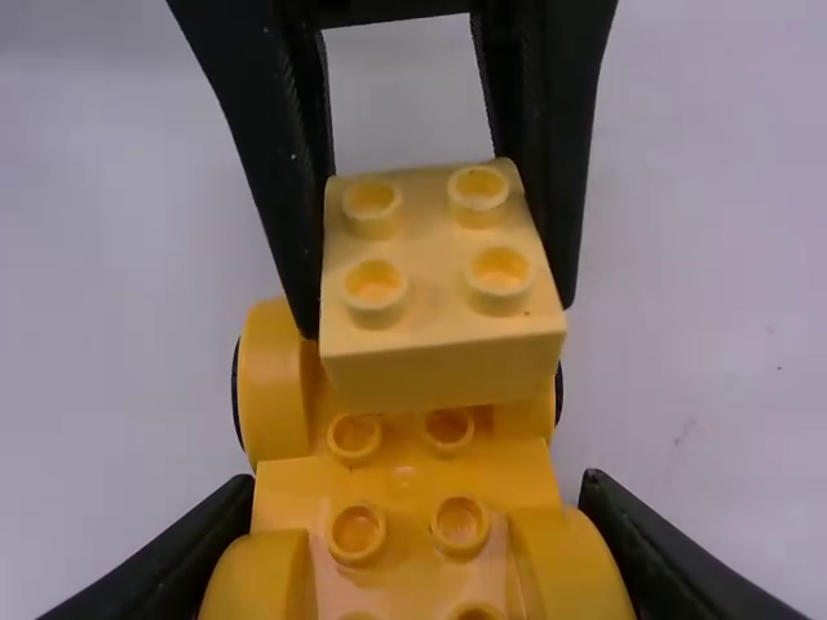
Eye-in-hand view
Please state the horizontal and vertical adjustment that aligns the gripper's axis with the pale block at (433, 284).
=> right 2 millimetres / up 46 millimetres
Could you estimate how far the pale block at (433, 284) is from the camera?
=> 71 millimetres
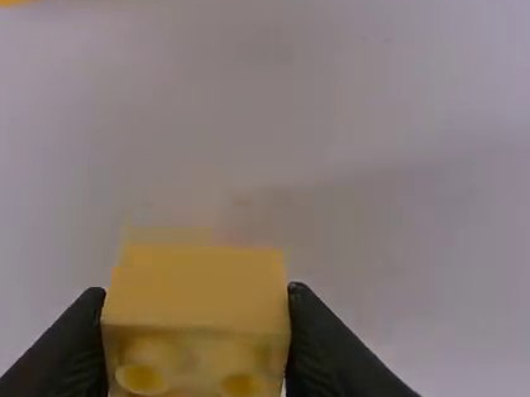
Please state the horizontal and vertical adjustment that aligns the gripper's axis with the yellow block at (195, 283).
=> left 0 millimetres / up 9 millimetres
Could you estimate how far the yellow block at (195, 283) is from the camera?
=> 89 millimetres
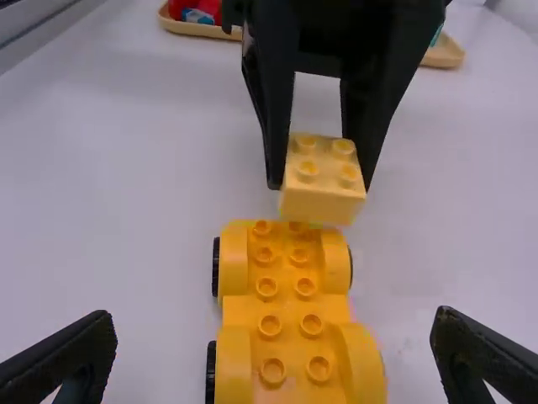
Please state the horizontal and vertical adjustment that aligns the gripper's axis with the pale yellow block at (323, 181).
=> right 20 millimetres / up 24 millimetres
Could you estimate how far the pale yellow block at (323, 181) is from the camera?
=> 132 millimetres
